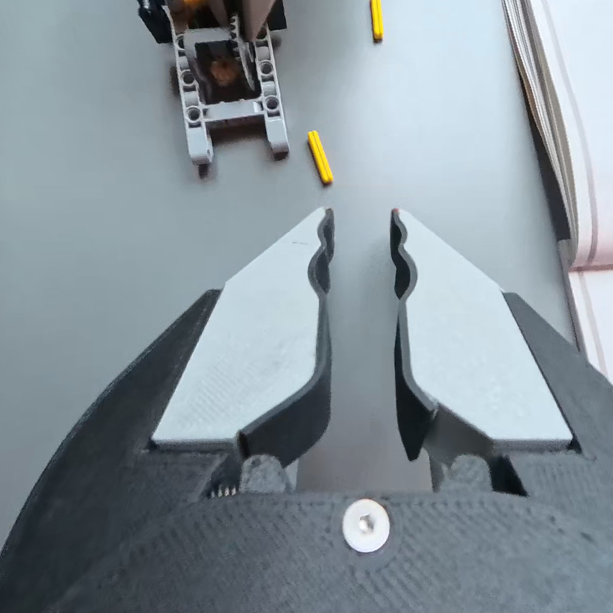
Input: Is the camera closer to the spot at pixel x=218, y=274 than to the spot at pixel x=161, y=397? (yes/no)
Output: No
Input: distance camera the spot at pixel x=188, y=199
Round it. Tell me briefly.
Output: Close to 17 centimetres.
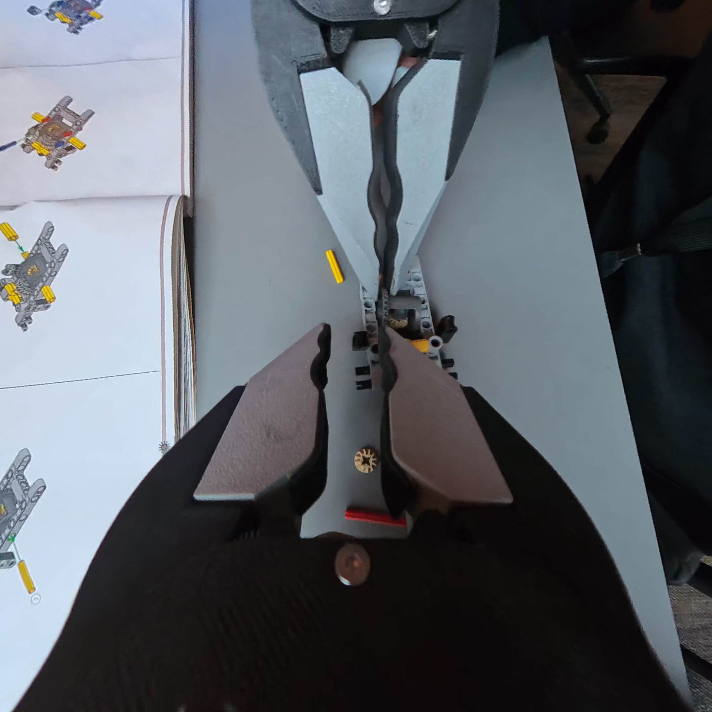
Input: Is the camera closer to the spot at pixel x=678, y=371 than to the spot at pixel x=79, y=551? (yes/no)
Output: No
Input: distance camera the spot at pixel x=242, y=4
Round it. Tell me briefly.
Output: Close to 25 centimetres.
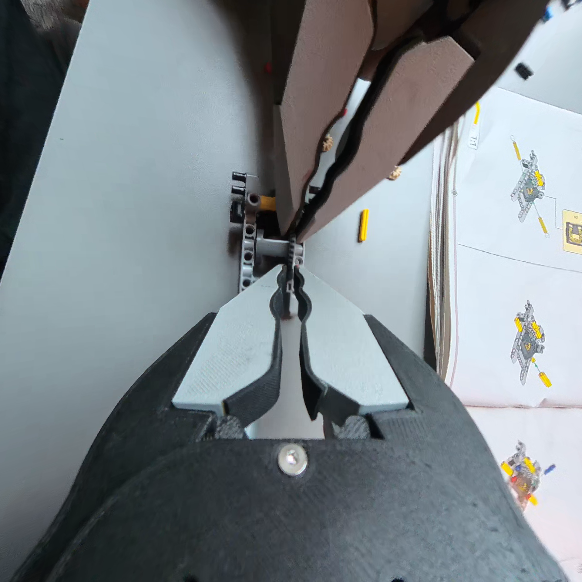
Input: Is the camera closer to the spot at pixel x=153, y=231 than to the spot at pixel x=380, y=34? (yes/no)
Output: No
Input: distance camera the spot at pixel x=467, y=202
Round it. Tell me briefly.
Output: Close to 19 centimetres.
